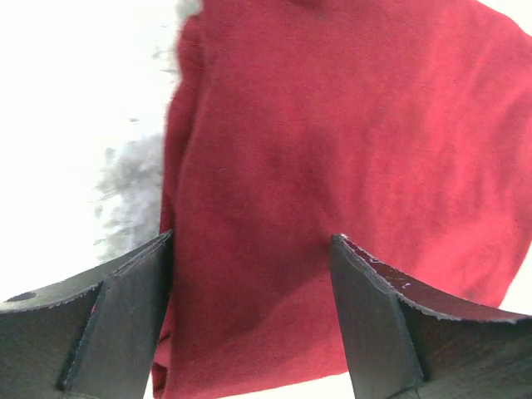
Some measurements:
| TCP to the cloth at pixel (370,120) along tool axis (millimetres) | 51 |
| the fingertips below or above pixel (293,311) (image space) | above |
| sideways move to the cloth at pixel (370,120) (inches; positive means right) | +2 |
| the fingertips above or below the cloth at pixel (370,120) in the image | below |
